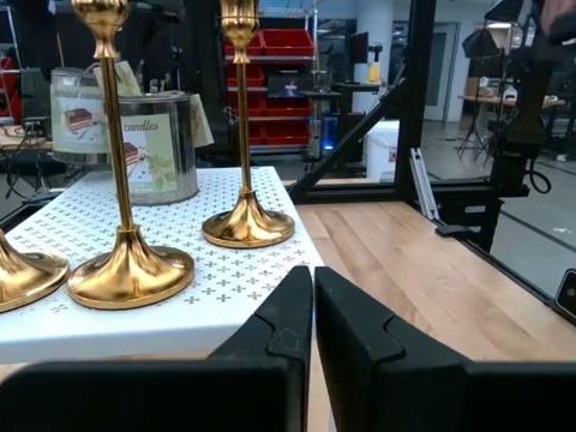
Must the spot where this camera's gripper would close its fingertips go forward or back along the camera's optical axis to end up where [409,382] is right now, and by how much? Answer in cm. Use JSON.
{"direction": "back", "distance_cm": 6.2}

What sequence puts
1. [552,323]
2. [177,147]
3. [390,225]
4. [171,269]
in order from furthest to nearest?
1. [390,225]
2. [552,323]
3. [177,147]
4. [171,269]

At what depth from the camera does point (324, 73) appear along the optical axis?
365.4cm

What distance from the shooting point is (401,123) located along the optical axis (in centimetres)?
76.5

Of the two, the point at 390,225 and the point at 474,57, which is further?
the point at 474,57

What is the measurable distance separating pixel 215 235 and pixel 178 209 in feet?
0.259

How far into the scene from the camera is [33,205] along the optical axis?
70.4 cm

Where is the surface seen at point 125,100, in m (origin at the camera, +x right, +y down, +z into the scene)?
(-0.126, -0.089, 0.296)

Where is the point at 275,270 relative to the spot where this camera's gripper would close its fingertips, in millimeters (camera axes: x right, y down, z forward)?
(-15, 12, 118)

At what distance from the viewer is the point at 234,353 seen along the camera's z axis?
0.199ft

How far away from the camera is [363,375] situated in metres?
0.064

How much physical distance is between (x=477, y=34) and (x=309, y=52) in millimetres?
2316

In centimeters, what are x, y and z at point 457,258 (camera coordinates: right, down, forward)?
(24.2, 6.1, 55.9)

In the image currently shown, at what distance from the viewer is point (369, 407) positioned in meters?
0.062

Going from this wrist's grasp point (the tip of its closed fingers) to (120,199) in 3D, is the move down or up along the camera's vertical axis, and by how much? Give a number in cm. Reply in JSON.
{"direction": "up", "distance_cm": 2.9}

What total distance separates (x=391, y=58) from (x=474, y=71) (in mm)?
1135

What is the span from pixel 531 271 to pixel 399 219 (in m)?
1.941

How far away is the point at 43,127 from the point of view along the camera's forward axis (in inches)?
78.43

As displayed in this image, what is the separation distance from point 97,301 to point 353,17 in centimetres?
460.8

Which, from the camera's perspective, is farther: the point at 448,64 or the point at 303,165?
the point at 448,64

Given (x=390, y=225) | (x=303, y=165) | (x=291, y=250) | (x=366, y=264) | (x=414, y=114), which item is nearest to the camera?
(x=291, y=250)

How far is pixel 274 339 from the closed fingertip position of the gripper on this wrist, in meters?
0.046

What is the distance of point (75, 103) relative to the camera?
343 millimetres

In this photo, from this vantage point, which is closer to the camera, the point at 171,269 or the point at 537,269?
the point at 171,269

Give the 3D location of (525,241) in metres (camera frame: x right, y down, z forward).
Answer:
(1.580, 0.173, 2.615)

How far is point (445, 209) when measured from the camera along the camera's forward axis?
0.807 metres

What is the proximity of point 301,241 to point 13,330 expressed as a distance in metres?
0.168
